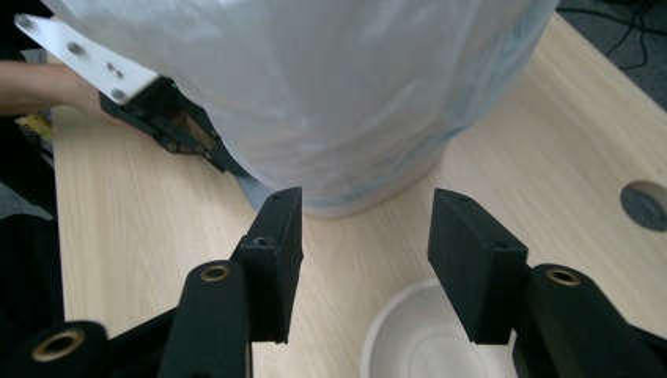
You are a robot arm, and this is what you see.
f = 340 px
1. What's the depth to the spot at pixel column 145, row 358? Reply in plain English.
The spot at pixel column 145, row 358 has a depth from the camera of 2.5 inches.
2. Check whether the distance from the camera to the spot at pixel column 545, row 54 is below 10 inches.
No.
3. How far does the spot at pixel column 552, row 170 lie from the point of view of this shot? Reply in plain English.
The camera's distance to the spot at pixel column 552, row 170 comes out to 12.7 inches.
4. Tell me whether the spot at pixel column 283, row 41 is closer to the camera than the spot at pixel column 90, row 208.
Yes.
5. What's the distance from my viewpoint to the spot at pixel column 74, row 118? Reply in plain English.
The z-distance from the camera to the spot at pixel column 74, row 118 is 15.5 inches.
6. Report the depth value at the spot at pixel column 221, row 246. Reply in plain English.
Relative to the camera, the spot at pixel column 221, row 246 sits at a depth of 12.4 inches.
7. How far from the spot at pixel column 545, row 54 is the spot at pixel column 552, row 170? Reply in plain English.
The 3D distance between the spot at pixel column 552, row 170 and the spot at pixel column 545, row 54 comes to 5.9 inches.
